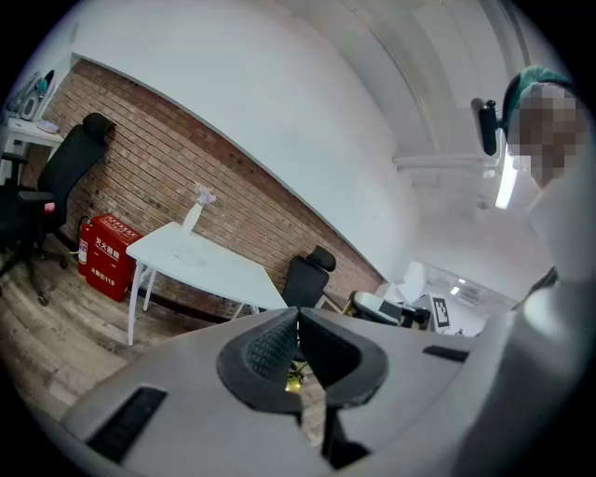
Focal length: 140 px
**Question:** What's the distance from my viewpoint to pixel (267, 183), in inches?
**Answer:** It's 44 in away.

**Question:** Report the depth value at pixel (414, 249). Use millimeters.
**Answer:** Approximately 2634 mm.

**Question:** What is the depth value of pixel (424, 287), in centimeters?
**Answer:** Pixel (424, 287) sits about 341 cm away.

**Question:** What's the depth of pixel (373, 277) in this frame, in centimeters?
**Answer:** It's 245 cm away.

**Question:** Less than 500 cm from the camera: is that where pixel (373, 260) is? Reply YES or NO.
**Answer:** YES.

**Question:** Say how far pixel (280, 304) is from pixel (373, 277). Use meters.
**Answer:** They're about 2.31 m apart.

